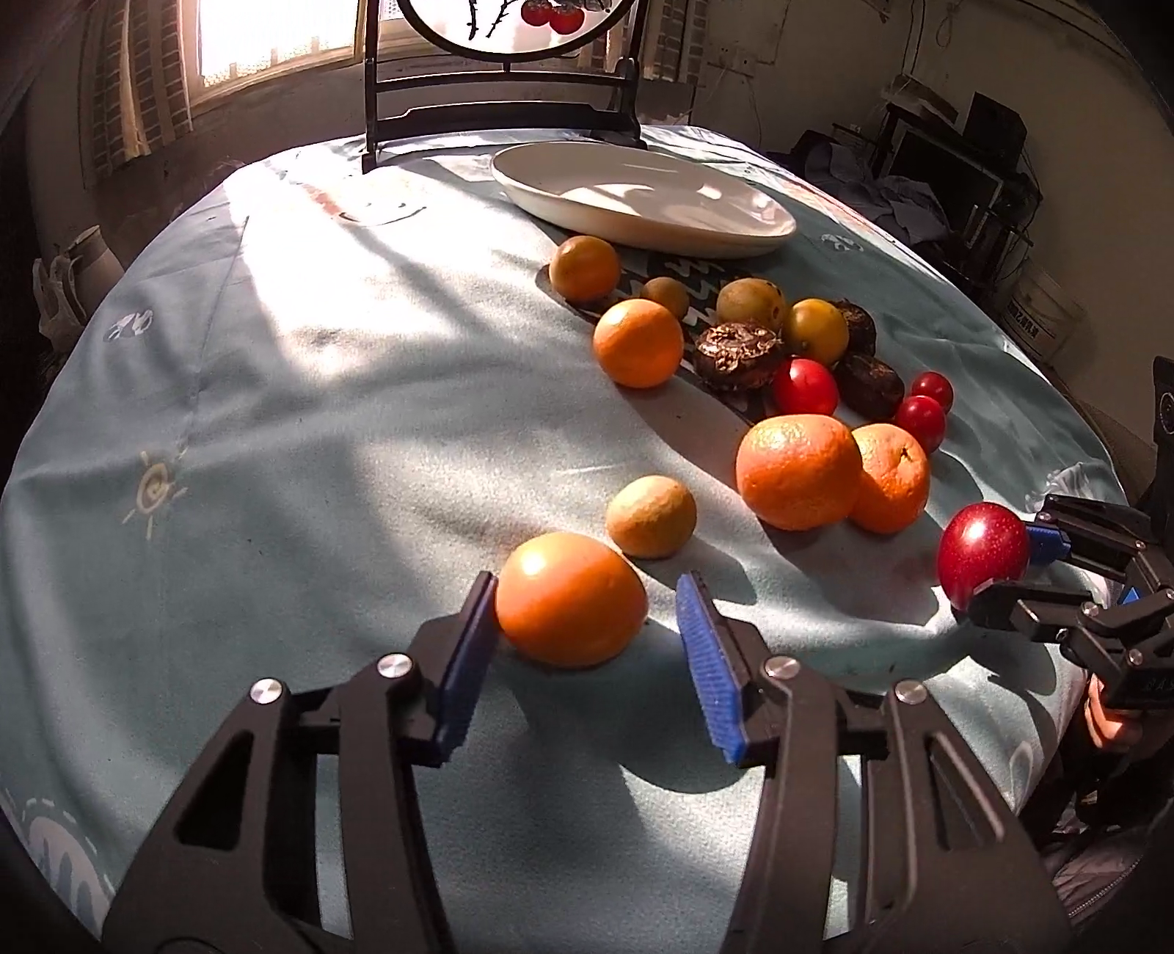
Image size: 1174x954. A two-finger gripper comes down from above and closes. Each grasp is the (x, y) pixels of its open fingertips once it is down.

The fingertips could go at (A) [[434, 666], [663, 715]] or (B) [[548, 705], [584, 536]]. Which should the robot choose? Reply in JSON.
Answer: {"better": "B", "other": "slips"}

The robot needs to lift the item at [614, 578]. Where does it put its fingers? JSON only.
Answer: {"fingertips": [[464, 589], [676, 635]]}

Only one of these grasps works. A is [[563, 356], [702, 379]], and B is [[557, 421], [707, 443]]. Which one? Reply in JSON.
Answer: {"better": "A", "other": "misses"}

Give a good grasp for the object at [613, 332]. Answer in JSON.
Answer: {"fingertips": [[567, 354], [697, 370]]}

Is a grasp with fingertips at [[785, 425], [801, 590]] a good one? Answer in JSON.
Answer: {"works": true}

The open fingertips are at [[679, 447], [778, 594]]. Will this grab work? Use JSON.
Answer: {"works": false, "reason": "slips"}

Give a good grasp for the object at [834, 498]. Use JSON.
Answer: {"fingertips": [[730, 412], [851, 575]]}

